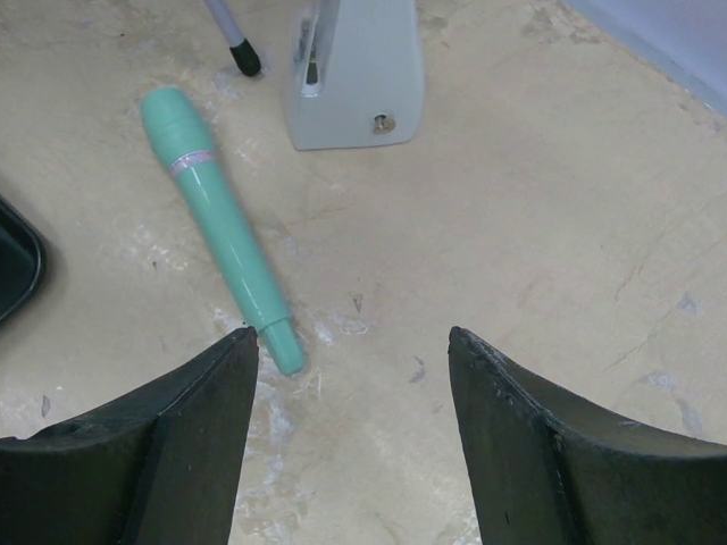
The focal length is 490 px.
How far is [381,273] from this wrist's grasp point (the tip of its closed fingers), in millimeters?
245

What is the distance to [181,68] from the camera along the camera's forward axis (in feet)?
1.388

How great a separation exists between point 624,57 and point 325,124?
29.8 centimetres

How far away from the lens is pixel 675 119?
1.482 ft

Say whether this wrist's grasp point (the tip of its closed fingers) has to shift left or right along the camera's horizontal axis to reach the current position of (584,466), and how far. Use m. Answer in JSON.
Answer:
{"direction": "right", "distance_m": 0.033}

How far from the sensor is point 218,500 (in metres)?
0.101

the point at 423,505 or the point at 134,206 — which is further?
the point at 134,206

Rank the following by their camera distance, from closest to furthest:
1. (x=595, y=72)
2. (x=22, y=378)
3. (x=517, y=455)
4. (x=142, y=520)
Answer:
(x=142, y=520) < (x=517, y=455) < (x=22, y=378) < (x=595, y=72)

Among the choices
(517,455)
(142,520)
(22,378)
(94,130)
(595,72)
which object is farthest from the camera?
(595,72)

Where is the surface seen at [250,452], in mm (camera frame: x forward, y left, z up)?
(349, 81, -129)

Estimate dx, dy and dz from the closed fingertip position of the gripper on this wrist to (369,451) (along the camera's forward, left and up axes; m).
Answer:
(0.208, -0.008, -0.101)

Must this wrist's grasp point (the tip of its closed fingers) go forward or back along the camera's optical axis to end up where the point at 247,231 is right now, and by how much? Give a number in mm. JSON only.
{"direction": "forward", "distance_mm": 215}

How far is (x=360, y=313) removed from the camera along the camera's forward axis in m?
0.381

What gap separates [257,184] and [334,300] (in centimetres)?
11.5

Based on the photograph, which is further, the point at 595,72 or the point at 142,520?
the point at 595,72

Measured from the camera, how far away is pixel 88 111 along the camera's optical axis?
406 millimetres

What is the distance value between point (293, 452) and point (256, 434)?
0.098ft

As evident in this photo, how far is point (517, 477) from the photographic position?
0.090 m

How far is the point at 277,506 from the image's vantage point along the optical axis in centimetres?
34.1

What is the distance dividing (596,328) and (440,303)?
128mm

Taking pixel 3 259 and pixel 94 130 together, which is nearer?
pixel 3 259

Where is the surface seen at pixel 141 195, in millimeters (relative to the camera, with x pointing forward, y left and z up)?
(391, 178, 61)

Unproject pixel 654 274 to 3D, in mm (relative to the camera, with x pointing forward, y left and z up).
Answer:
(410, -242, -1)

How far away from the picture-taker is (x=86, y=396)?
1.147 ft

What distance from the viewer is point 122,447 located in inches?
2.41

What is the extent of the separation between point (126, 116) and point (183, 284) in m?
0.155

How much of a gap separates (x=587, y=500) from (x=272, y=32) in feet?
1.513
